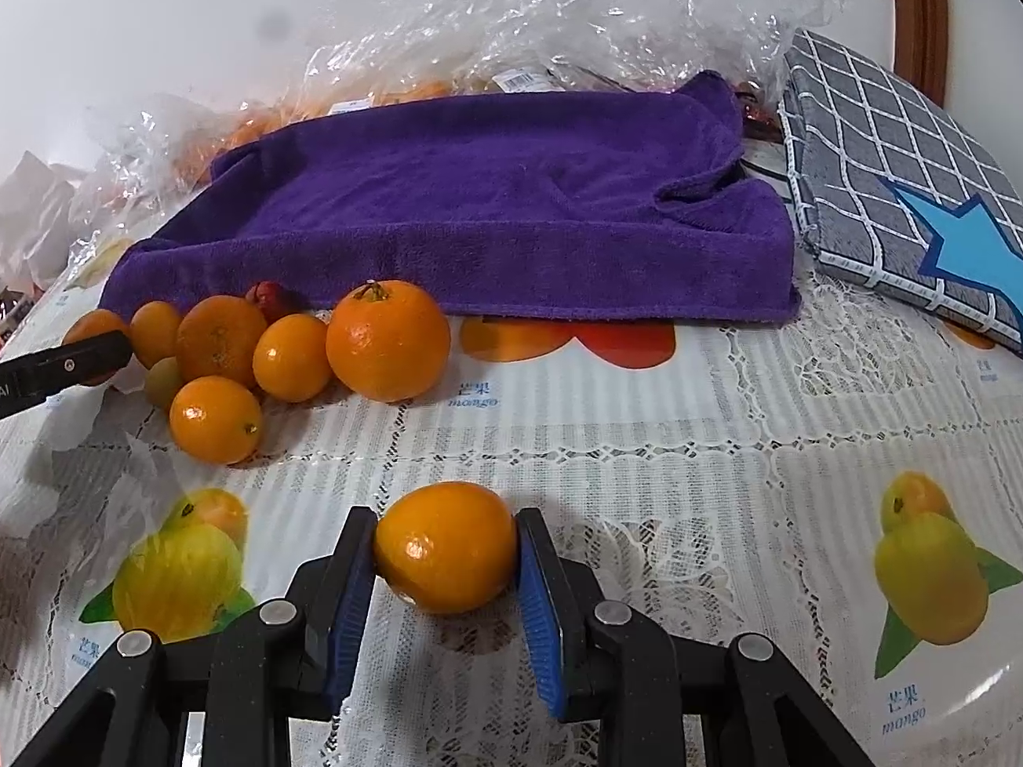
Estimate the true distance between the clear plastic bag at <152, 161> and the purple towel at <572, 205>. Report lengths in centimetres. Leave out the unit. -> 39.6
